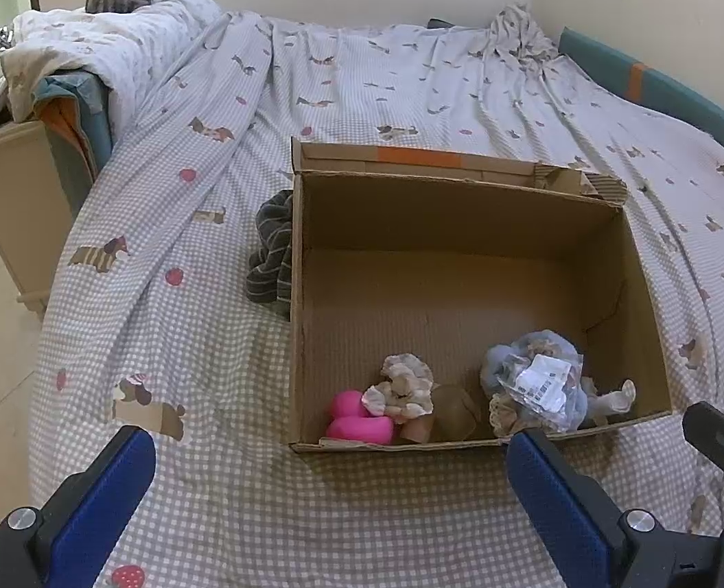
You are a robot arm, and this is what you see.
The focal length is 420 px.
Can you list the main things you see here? Cardboard box, shiny pink object, crumpled beige items, clear packet with white label, patterned bedding, striped grey cloth, gripper fingers
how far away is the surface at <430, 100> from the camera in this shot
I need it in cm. 87.9 centimetres.
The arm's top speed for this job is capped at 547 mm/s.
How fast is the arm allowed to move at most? The arm may move at up to 547 mm/s.
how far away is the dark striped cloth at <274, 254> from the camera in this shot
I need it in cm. 38.2 centimetres.
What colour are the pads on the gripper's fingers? Dark blue
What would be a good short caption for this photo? Open box of odds and ends on a bed
